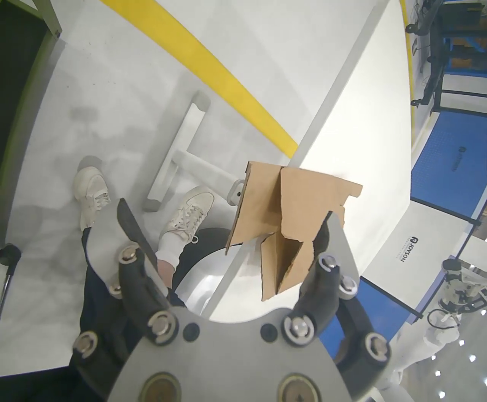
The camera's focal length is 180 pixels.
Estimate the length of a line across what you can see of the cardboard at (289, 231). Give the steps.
Physical span: about 15.3 cm
Edges: (273, 295), (306, 170)
Span in the image = sqrt((306 - 273)^2 + (295 - 170)^2) = 129 px
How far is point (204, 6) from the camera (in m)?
0.564
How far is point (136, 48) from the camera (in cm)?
51.7
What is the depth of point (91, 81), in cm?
49.2
